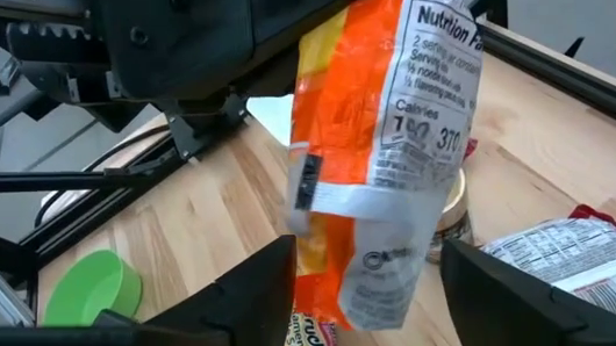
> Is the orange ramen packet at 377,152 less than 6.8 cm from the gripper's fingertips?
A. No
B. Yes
B
